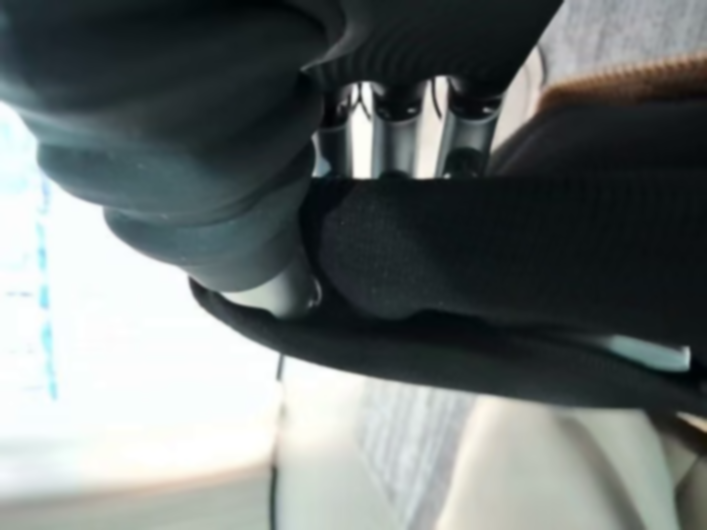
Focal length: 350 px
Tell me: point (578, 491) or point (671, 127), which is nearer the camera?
point (671, 127)

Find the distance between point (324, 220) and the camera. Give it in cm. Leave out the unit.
8.4

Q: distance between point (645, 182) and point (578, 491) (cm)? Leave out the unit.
31.1

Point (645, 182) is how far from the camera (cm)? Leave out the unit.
6.4

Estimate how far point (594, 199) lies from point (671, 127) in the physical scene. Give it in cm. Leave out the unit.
5.1

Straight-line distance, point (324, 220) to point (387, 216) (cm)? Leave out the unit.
1.5

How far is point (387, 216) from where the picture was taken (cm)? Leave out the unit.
8.0

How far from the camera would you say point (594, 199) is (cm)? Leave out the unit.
6.7

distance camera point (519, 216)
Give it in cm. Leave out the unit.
7.2

